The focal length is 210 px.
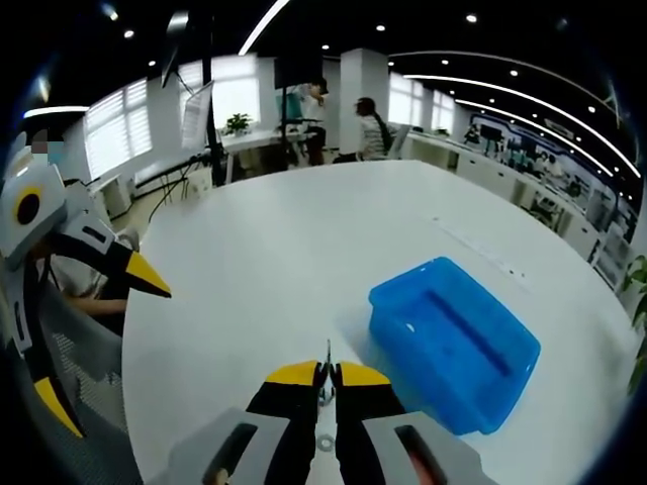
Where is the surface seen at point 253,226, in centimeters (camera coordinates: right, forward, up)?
(-13.6, 38.1, 5.7)

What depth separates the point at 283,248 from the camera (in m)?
0.328

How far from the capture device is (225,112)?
295.3 cm

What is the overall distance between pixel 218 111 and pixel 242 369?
4.298 metres

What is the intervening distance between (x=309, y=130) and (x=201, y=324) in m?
2.266

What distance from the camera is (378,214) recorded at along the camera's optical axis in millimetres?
424

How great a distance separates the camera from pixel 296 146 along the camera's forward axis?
2.079 m

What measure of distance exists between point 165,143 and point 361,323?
4390 millimetres

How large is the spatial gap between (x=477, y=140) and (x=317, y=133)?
4141mm

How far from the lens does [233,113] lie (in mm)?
3033

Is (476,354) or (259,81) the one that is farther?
(259,81)

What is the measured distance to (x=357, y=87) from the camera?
2.879 m

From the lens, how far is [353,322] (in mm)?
223

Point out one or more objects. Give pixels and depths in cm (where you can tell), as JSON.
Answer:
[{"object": "tweezers", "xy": [328, 355]}, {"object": "container", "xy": [456, 343], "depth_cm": 19.2}]

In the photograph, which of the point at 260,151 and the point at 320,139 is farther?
the point at 260,151

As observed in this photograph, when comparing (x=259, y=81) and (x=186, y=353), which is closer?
(x=186, y=353)

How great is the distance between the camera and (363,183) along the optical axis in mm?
579

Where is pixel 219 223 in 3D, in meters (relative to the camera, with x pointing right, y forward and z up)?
(-0.214, 0.391, 0.068)
